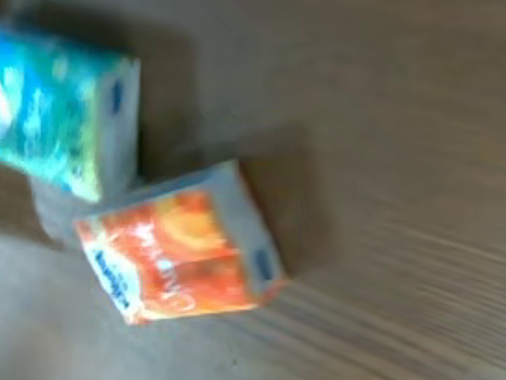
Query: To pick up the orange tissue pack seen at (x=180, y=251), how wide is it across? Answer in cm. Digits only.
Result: 5.0
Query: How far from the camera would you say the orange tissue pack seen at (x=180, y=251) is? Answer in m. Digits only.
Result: 0.216
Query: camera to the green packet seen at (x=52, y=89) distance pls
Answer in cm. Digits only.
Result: 21.6
